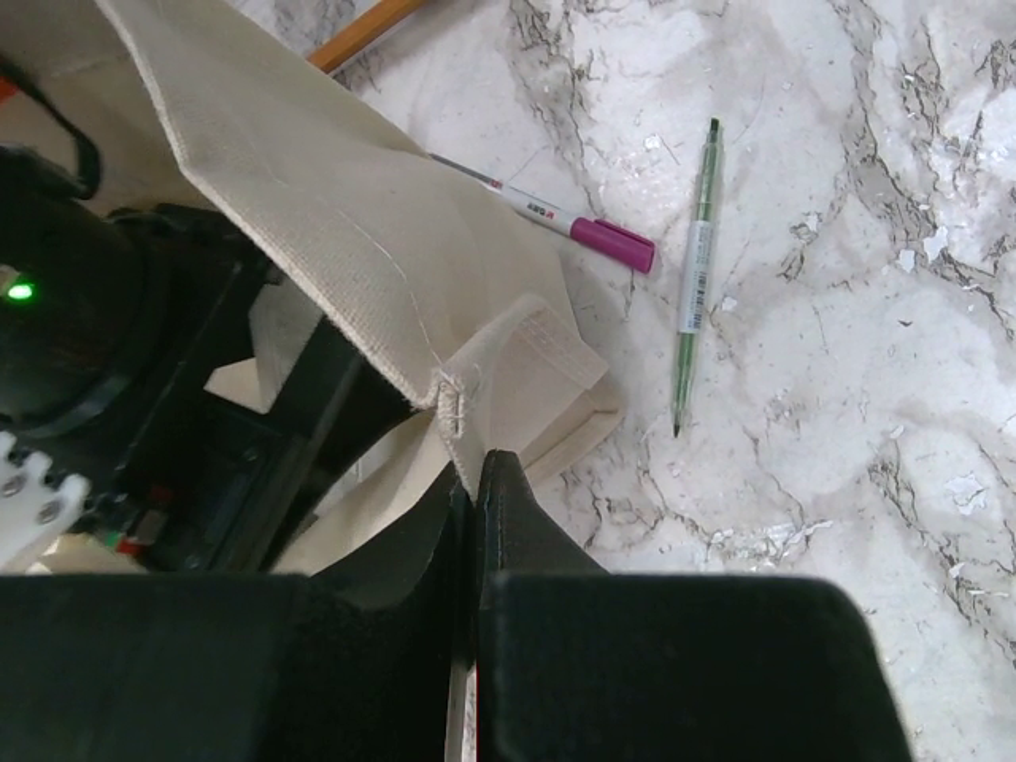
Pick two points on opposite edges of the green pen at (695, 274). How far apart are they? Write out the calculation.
True size ≈ 13.8 cm
Opposite edges: (674, 432), (717, 119)
Size in the image = sqrt((717 - 674)^2 + (432 - 119)^2) = 316 px
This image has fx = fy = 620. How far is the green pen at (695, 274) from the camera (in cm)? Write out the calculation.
Distance from the camera = focal length * true size / size in the image = 620 * 13.8 / 316 = 27.1 cm
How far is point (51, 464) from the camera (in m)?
0.16
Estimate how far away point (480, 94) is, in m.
0.32
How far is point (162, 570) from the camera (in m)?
0.16
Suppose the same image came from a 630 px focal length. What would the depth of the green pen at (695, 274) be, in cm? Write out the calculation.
Distance from the camera = focal length * true size / size in the image = 630 * 13.8 / 316 = 27.5 cm
